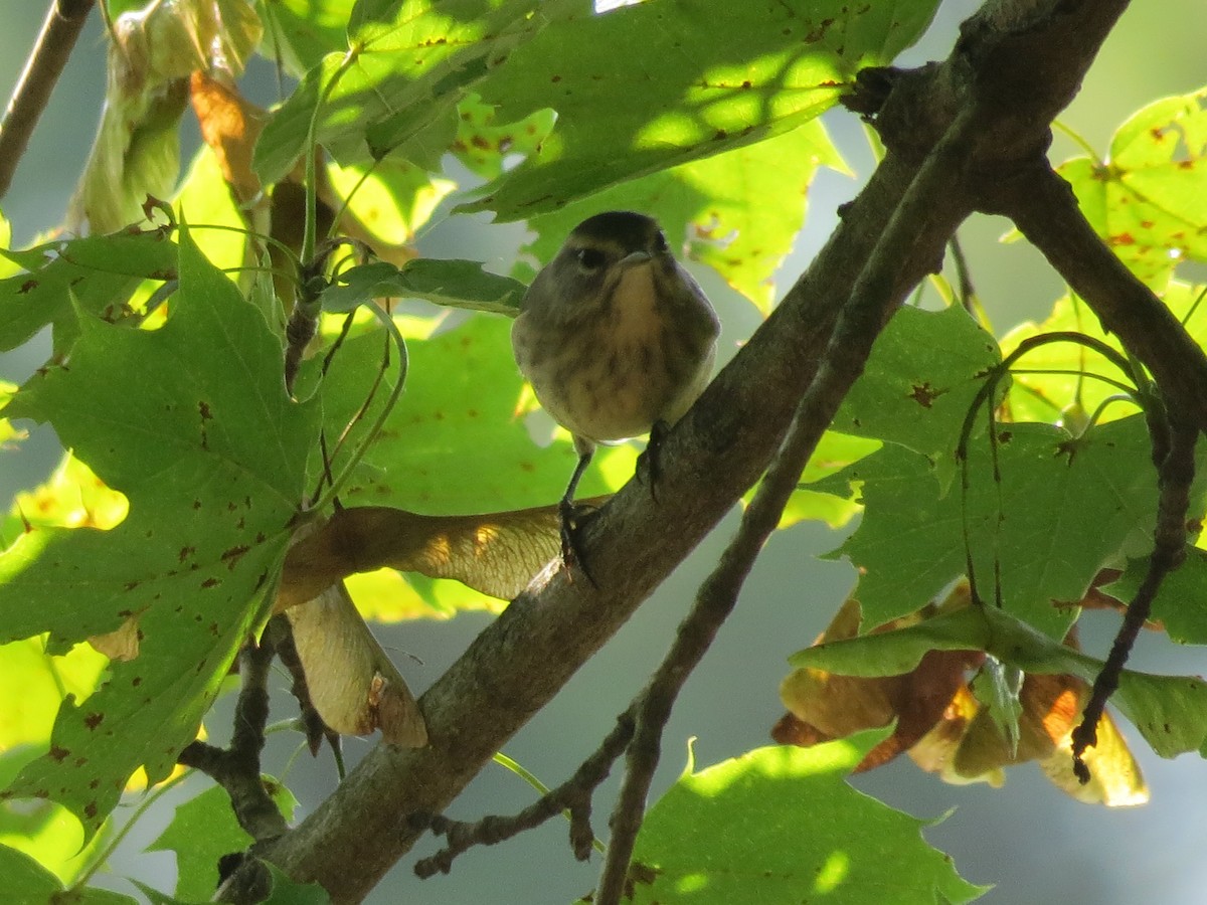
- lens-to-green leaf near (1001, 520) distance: 360mm.
